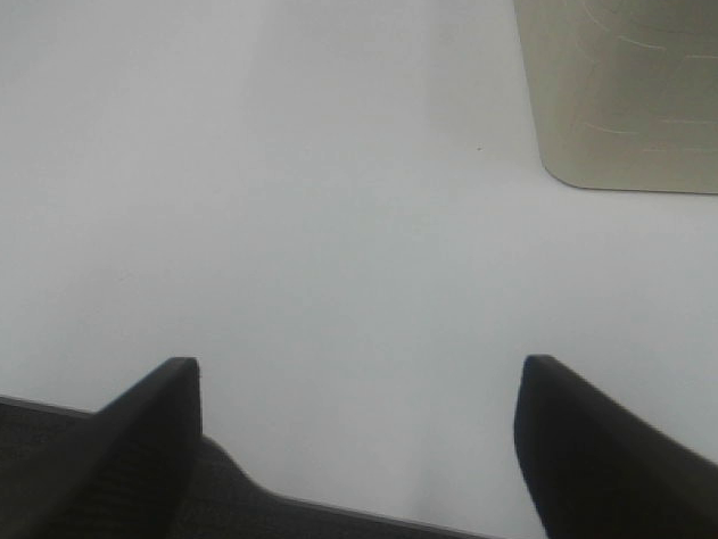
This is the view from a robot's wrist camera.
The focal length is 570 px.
Between the spot at <622, 433> and the spot at <328, 513>, the more distant from the lens is the spot at <328, 513>.
distance from the spot at <622, 433> to the spot at <341, 159> is roughly 36 centimetres
The photo places the spot at <584, 339> at a depth of 35 centimetres.
Along the camera's viewing axis, the spot at <341, 159> is 43 centimetres out.
